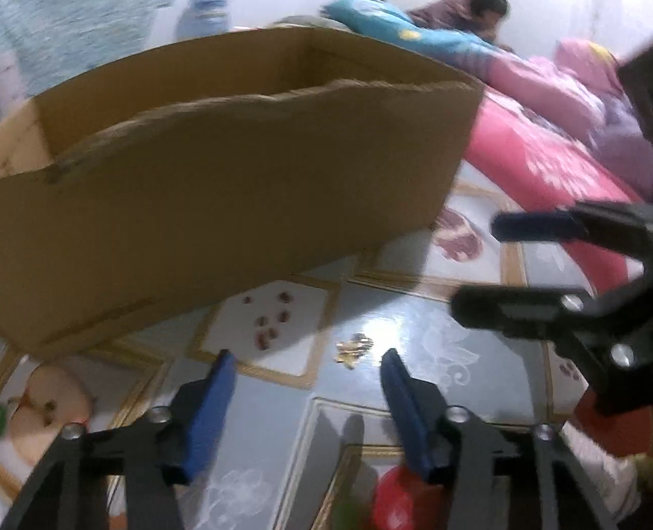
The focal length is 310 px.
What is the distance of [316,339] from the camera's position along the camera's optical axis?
0.157 meters

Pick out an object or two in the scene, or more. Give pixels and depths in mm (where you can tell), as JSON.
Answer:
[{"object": "open cardboard box", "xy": [205, 184], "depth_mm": 110}, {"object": "person", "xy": [465, 8]}]

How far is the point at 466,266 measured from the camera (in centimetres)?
20.2

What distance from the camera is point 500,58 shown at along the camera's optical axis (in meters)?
0.487

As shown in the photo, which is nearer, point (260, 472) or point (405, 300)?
point (260, 472)

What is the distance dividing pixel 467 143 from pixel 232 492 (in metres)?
0.227

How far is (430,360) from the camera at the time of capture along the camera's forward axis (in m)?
0.152

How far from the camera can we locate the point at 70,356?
0.128 meters

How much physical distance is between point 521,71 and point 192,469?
0.764 meters

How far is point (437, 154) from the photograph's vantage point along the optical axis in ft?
0.545

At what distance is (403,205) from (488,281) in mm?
80

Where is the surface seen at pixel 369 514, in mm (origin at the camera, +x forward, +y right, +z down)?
(99, 20, 104)

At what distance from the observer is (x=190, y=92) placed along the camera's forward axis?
9.81 inches

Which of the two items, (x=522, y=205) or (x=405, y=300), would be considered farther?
(x=522, y=205)

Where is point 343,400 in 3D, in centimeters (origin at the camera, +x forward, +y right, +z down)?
(13.5, 0.8, 6.3)

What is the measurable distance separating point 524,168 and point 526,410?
262 mm

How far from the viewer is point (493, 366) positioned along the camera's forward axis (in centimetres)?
15.2

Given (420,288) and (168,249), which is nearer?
(168,249)
